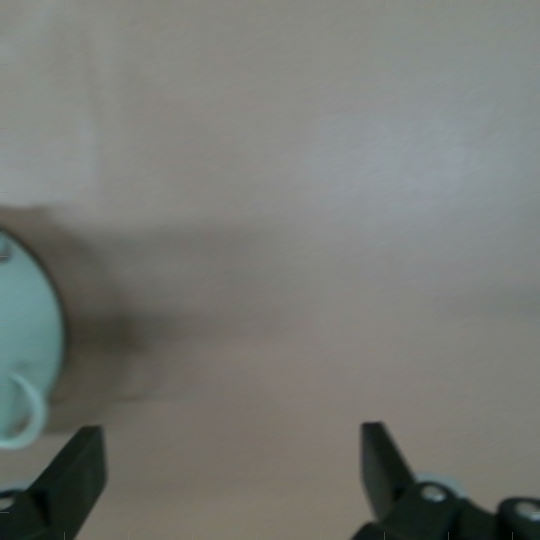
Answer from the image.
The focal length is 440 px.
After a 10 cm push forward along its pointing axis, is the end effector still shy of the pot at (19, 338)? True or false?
true
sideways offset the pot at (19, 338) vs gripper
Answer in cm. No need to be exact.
left by 21 cm
